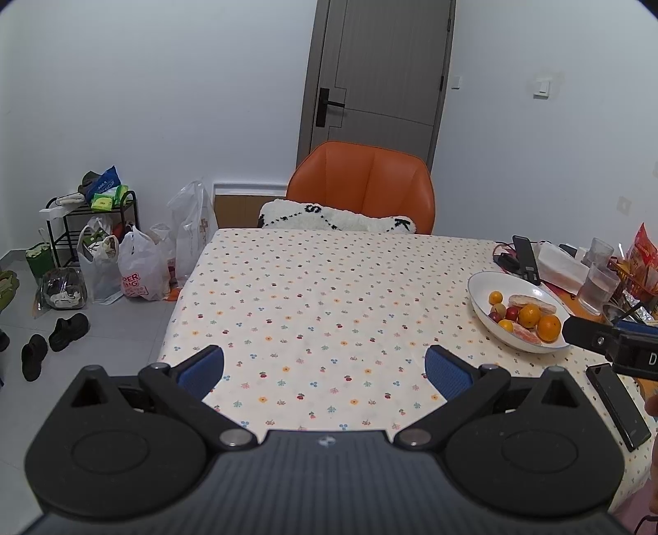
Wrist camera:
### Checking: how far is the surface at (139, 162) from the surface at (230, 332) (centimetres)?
approximately 169.9 centimetres

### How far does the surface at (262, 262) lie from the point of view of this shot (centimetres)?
approximately 50.1 centimetres

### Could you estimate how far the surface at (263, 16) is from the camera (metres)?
approximately 1.224 metres

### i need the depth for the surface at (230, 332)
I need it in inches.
approximately 13.7 inches

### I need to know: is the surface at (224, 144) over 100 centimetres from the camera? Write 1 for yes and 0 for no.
1

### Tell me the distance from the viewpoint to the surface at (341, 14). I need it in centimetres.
approximately 128.3 centimetres

